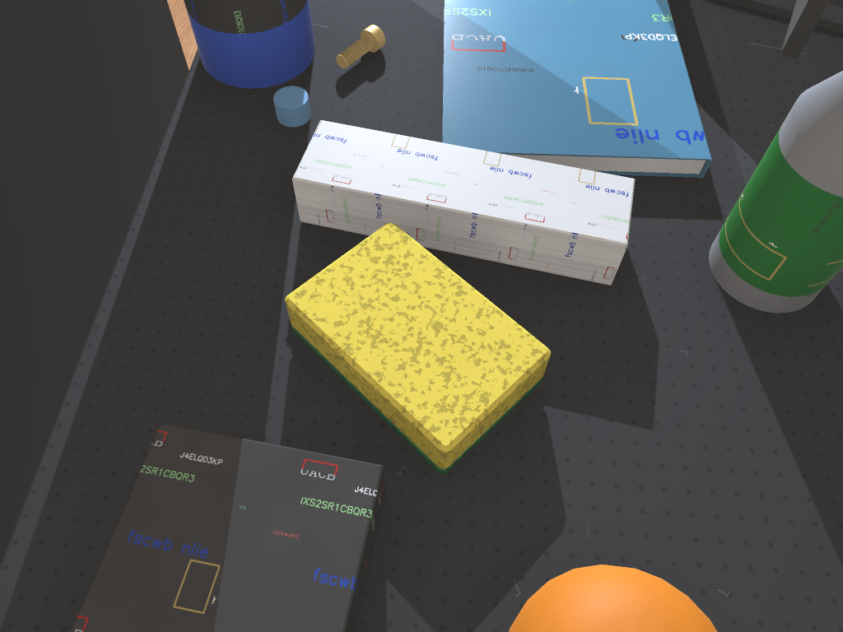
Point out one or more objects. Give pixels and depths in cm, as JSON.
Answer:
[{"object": "cap", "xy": [292, 106], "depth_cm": 42.0}, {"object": "box", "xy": [467, 201], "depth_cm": 35.3}]

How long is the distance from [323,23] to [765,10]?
316 millimetres

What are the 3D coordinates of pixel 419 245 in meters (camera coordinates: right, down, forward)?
(-0.001, -0.035, 0.344)

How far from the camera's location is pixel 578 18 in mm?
471

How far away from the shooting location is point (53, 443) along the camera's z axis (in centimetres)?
31.6

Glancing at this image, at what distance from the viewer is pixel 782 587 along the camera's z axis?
0.943 feet

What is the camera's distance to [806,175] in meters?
0.29

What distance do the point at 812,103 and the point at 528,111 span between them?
0.17 meters

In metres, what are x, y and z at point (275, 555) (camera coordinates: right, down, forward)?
(-0.053, 0.088, 0.254)

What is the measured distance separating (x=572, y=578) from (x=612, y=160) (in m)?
0.26

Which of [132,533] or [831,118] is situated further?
[831,118]

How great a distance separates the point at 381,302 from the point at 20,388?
447mm

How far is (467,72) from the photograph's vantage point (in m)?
0.44

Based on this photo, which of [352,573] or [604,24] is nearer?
[352,573]

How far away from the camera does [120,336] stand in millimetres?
347

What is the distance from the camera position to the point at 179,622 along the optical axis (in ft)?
0.79

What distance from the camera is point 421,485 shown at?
30.9 cm

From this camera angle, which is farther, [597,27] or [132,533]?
[597,27]
